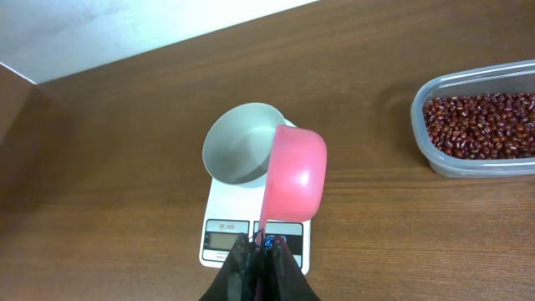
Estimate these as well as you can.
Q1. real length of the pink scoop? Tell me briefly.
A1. Maybe 3.9 cm.

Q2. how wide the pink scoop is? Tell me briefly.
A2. Approximately 2.3 cm.

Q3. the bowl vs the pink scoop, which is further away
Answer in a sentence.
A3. The farther one is the bowl.

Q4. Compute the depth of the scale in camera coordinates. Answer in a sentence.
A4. The camera is 37.6 cm from the scale.

